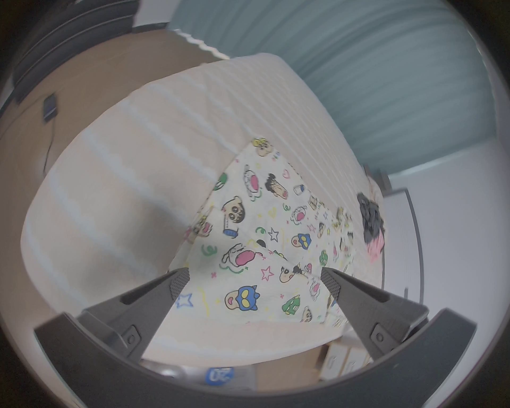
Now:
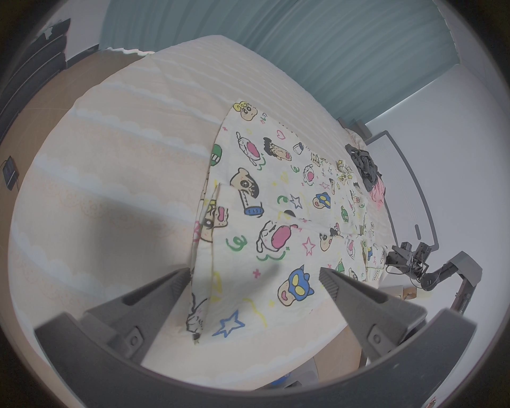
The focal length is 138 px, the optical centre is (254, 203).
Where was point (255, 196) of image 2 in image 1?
[238, 221]
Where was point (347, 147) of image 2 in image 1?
[359, 195]
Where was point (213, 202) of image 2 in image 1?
[205, 217]
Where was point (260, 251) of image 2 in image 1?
[224, 262]
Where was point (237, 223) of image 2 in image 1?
[215, 237]
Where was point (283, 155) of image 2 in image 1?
[280, 193]
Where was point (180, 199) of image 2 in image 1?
[184, 207]
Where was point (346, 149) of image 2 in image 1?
[357, 198]
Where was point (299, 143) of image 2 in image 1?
[301, 185]
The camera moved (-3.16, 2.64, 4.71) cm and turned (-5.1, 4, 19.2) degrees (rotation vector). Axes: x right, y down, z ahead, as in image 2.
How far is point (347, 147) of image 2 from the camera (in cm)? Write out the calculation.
In image 1: (359, 195)
Lens distortion: too large to triangulate
Depth by eye ~ 72.2 cm
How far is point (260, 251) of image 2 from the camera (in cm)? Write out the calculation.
In image 1: (224, 262)
Lens distortion: small
With the camera's turn undone = (224, 262) rotated by (5.1, -4, -19.2) degrees = (234, 257)
Shift in x = 234 - 260 = -26 px
Pixels from centre = 234 - 254 = -20 px
Depth = (focal length * move right - pixels from centre * move ahead) / shift = (138 * (-3.16) - (-20) * 4.71) / (-26) = (-436.08 - (-94.2)) / (-26) = -341.88 / (-26) = 13.1 cm
